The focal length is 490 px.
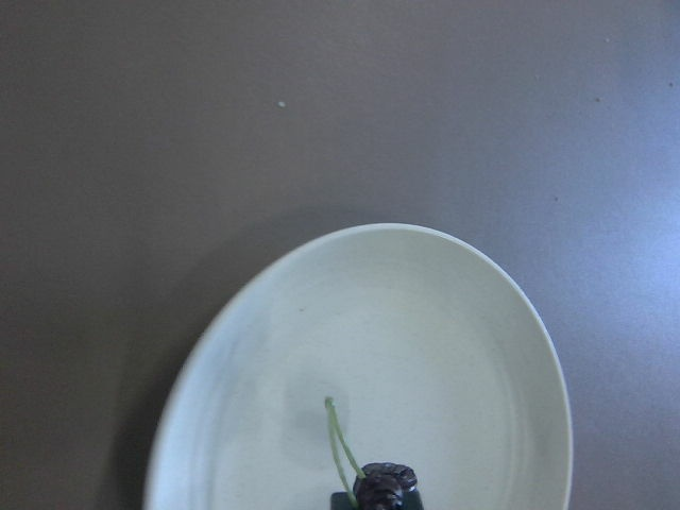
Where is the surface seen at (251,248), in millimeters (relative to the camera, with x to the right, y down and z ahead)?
(-40, -4, 221)

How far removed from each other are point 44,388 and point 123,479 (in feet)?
0.149

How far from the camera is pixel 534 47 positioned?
0.326 meters

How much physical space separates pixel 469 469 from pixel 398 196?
14.7 centimetres

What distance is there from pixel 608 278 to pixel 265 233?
0.235m

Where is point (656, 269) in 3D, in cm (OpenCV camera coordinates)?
(22.4, 0.8, 35.1)

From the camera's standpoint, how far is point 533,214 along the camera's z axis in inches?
11.93

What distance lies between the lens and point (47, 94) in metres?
0.192

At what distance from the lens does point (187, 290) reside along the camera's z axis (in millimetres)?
206

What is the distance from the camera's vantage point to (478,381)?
0.877 ft

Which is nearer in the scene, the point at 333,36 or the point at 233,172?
the point at 233,172

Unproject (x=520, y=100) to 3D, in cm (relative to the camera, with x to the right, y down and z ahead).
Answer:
(11.3, -10.0, 31.2)

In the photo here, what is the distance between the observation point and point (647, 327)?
337 millimetres

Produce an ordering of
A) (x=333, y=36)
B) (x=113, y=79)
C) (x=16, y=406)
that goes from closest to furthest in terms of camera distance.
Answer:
(x=16, y=406) < (x=113, y=79) < (x=333, y=36)

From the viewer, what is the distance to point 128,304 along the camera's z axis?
0.642 feet

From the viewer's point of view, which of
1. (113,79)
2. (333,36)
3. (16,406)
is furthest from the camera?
(333,36)

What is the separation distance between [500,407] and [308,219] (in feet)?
0.485

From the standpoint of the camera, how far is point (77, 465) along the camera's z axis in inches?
7.13

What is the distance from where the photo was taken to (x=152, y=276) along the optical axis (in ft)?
0.659

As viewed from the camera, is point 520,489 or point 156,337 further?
point 520,489

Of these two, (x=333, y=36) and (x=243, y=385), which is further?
(x=333, y=36)

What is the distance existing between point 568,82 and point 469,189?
0.127 metres

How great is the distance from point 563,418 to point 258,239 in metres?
0.196
